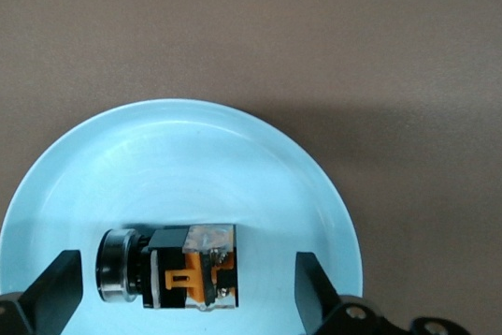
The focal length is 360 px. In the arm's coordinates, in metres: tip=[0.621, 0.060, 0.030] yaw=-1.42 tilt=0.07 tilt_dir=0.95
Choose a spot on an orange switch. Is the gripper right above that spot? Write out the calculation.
Orange switch: pixel (180, 278)
Where the gripper would land: (188, 272)
Offset right in the image ≈ -0.004 m
Offset up in the image ≈ -0.004 m
Image right, in the arm's axes = (cos(yaw), sin(yaw)) = (cos(-1.42), sin(-1.42)) = (0.150, -0.989)
Image up, in the arm's axes = (-sin(yaw), cos(yaw)) = (0.989, 0.150)
Move = offset right × image right + offset up × image up = -0.004 × (0.150, -0.989) + (-0.004) × (0.989, 0.150) = (-0.005, 0.003) m
New position = tip + move = (0.621, 0.060) + (-0.005, 0.003) = (0.616, 0.063) m
Length of the move = √((-0.005)² + 0.003²) = 0.006 m
Lined up (within 0.02 m)? 0.006 < 0.02, so yes
